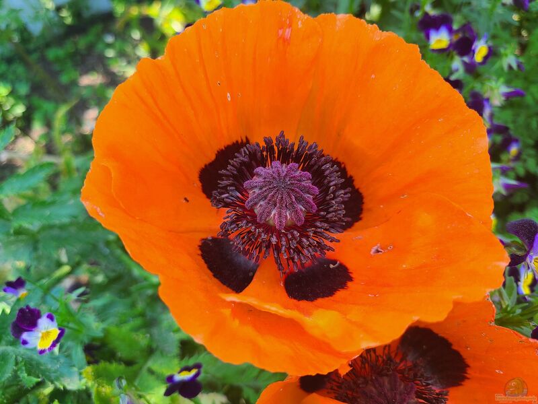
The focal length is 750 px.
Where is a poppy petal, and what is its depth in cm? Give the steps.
Position in the image: (391, 276)
Opposite edges: (230, 300), (496, 240)
Size in pixels = sqrt((496 - 230)^2 + (300 - 240)^2) = 273 px
Actual size: about 8.8 cm
Distance = focal length * actual size / size in pixels = 750 * 8.8 / 273 = 24.2 cm
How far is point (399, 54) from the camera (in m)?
0.256
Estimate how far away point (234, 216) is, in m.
0.278
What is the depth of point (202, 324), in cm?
21.8
